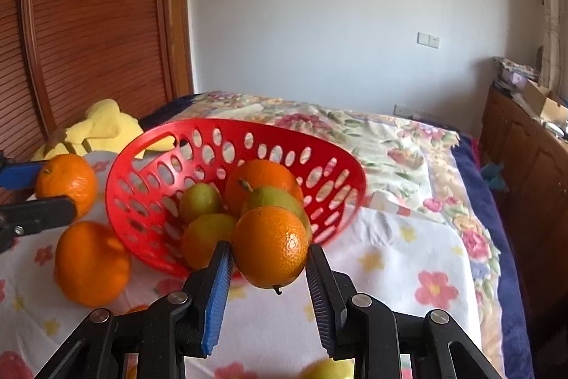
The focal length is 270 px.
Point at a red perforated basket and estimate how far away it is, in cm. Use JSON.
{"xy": [144, 190], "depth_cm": 27.6}
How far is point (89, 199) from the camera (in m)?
0.13
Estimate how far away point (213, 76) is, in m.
2.23
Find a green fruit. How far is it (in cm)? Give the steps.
Position in the image: (200, 200)
Edge pixels: (178, 208), (219, 193)
Apparent span = sqrt((219 - 178)^2 + (208 - 193)^2) = 44 px
Physical span ≈ 4.8 cm
Depth = focal length * physical span / apparent span = 270 * 4.8 / 44 = 29.5 cm
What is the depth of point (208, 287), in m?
0.08
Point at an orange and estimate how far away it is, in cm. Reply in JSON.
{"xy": [92, 262], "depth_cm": 18.0}
